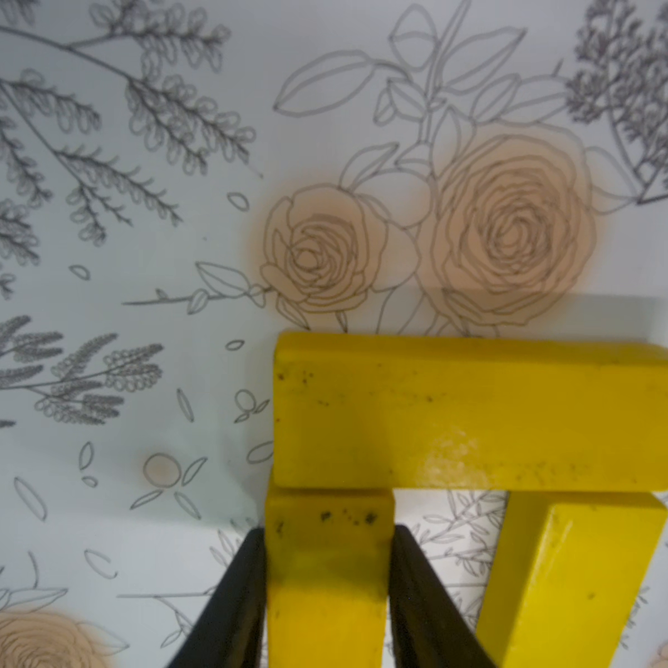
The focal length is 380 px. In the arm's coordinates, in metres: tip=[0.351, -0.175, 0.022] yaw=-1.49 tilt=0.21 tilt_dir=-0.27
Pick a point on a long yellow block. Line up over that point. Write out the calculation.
Long yellow block: pixel (329, 532)
Spot straight below the gripper: (322, 544)
Gap right in the picture ≈ 0.001 m
Gap up in the picture ≈ 0.010 m
Picture right, in the arm's axes = (cos(yaw), sin(yaw)) = (cos(-1.49), sin(-1.49)) = (0.081, -0.997)
Picture up, in the arm's axes = (-sin(yaw), cos(yaw)) = (0.997, 0.081)
Move = gap right × picture right + gap up × picture up = 0.001 × (0.081, -0.997) + 0.010 × (0.997, 0.081) = (0.010, 0.000) m
Goal = tip + move = (0.351, -0.175) + (0.010, 0.000) = (0.361, -0.175) m
Length of the move = √(0.010² + 0.000²) = 0.010 m
Lined up before the move (within 0.02 m)? 0.010 < 0.02, so yes
